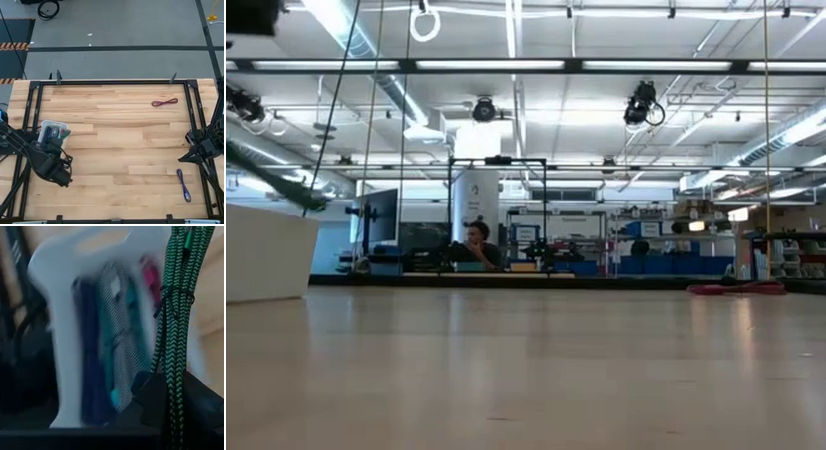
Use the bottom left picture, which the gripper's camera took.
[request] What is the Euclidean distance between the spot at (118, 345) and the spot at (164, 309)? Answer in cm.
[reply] It's about 14.9 cm.
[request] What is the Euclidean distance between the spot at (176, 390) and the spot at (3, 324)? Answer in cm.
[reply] It's about 30.3 cm.
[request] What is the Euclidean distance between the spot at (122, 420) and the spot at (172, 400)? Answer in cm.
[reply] It's about 3.1 cm.
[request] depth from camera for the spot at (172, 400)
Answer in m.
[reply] It's roughly 0.085 m from the lens.
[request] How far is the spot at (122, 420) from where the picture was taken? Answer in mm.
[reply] Its depth is about 62 mm.
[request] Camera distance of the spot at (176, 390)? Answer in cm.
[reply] Close to 8.7 cm.
